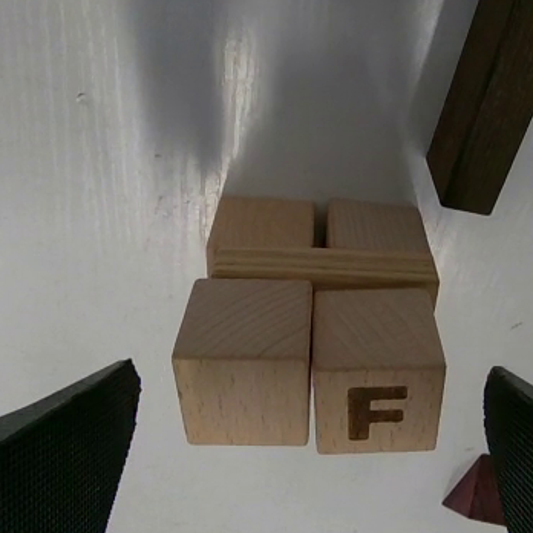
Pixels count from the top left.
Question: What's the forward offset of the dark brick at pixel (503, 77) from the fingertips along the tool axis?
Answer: 4.8 cm from the fingertips.

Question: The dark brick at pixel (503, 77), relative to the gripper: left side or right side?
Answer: The answer is right.

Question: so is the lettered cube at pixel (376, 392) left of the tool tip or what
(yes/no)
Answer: no

